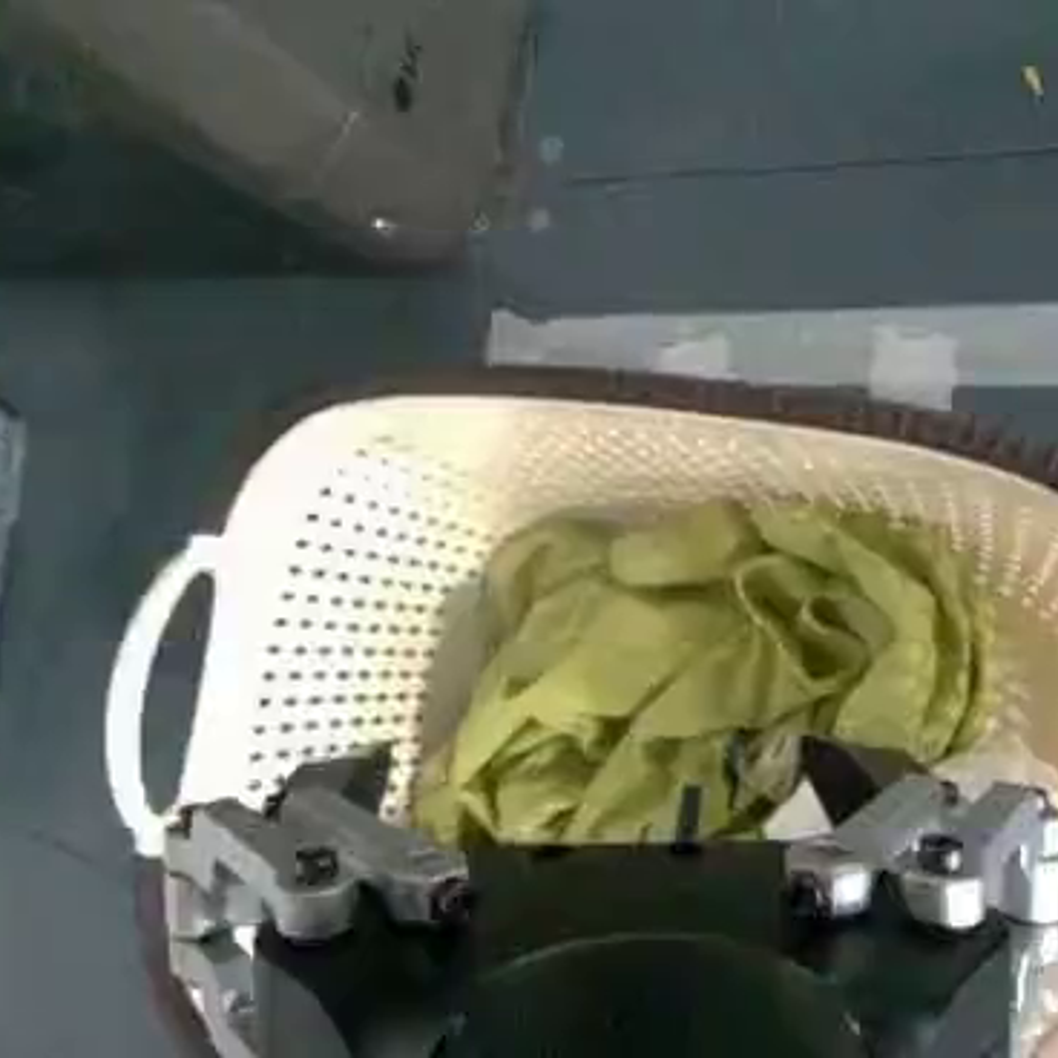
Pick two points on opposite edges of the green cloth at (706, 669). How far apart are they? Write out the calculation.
Actual size ≈ 20.2 cm
Edge pixels: (481, 669), (999, 669)
Size in pixels = 999 - 481 = 518 px
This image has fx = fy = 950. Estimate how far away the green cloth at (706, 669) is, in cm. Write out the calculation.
Distance from the camera = focal length * actual size / size in pixels = 950 * 20.2 / 518 = 37.0 cm
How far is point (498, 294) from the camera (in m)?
0.49
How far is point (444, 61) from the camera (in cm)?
44.8
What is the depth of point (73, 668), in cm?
60.9
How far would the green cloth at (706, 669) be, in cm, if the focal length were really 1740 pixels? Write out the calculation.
Distance from the camera = focal length * actual size / size in pixels = 1740 * 20.2 / 518 = 67.9 cm
